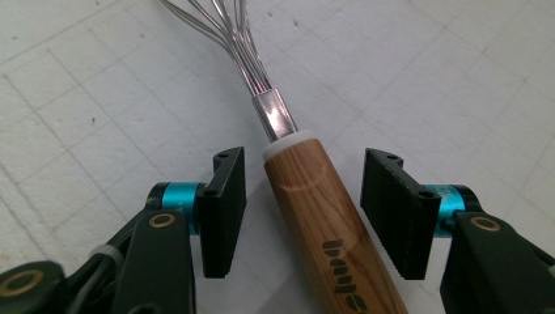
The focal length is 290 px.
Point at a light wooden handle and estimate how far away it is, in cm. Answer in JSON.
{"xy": [354, 287], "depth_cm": 7.2}
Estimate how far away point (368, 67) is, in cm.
14.0
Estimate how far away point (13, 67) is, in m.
0.122
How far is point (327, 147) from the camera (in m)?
0.121
